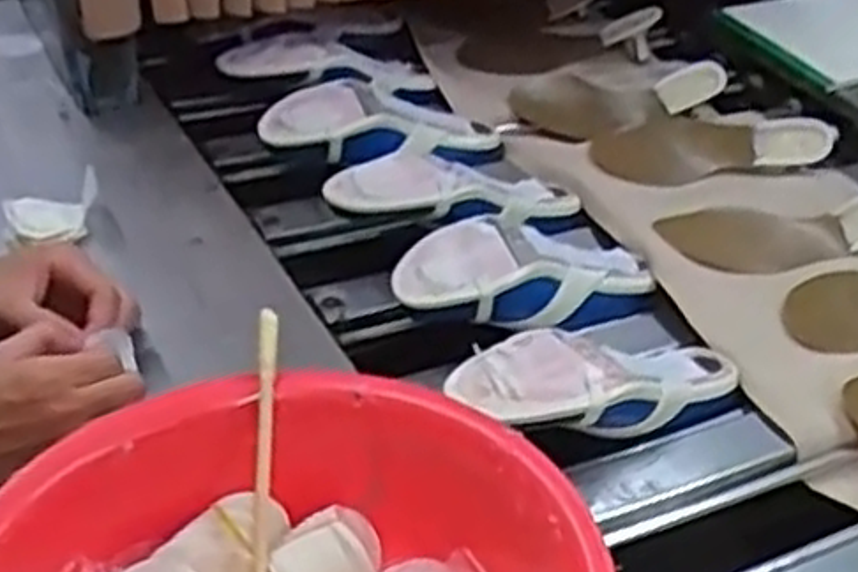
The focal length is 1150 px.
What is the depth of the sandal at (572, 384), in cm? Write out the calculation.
Opposite edges: (454, 368), (727, 403)
Real span ≈ 18.9 cm
Span in pixels = sqrt((727 - 454)^2 + (403 - 368)^2) = 275 px
Distance = focal length * real span / span in pixels = 1150 * 18.9 / 275 = 79.0 cm
